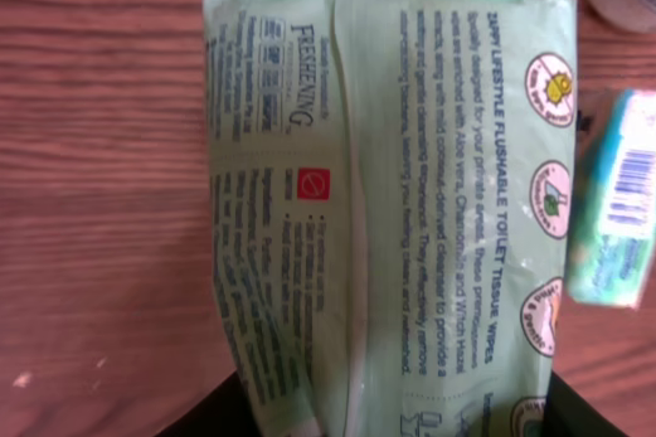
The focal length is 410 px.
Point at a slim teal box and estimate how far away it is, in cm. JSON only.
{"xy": [630, 159], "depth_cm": 13.5}
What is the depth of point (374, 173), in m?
0.07
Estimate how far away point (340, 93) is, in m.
0.07
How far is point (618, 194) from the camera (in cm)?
13.8
